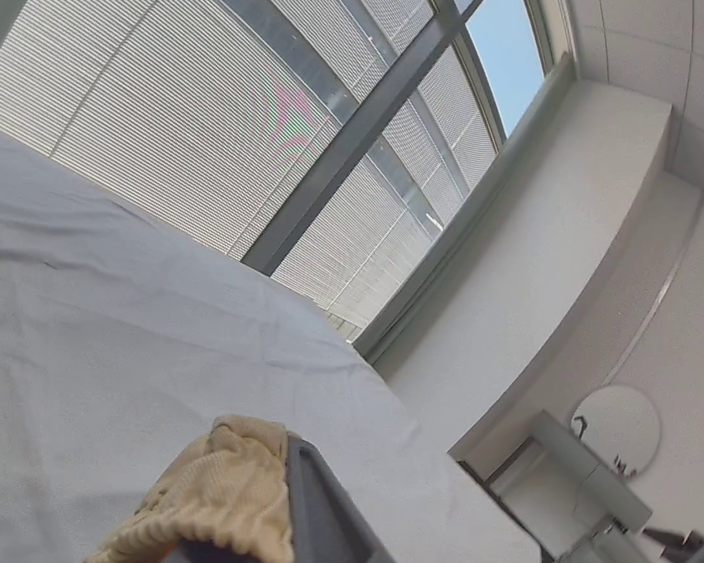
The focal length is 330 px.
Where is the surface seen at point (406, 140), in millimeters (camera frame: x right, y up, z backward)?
(304, 724, -1687)

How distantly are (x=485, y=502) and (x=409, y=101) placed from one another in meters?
1.688

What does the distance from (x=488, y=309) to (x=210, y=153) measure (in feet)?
5.763

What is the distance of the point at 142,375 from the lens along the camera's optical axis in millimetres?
382

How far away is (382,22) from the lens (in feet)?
4.395

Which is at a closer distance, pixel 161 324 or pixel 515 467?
pixel 161 324

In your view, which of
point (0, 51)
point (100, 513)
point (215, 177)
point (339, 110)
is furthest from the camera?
point (339, 110)

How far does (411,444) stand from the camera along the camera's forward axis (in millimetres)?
933

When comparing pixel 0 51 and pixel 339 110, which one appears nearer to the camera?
pixel 0 51

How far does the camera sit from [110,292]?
1.534 ft

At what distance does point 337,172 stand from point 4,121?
127.9 centimetres

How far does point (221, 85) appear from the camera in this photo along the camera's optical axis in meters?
1.038

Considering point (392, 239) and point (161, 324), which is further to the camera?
point (392, 239)

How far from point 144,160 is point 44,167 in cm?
40.3

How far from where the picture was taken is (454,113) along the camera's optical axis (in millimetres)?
1840

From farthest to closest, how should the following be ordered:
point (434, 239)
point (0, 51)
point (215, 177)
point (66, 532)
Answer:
1. point (434, 239)
2. point (215, 177)
3. point (0, 51)
4. point (66, 532)

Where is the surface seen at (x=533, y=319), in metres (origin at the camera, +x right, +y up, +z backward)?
(1.067, -0.220, -1.904)

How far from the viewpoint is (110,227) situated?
669mm

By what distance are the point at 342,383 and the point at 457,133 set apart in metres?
1.668

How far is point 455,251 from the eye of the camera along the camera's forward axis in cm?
215.9

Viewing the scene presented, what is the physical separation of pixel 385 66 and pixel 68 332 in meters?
1.696

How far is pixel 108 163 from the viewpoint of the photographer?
0.903 meters

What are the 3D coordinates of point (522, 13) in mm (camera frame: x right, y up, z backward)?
(1294, 1796, -1866)
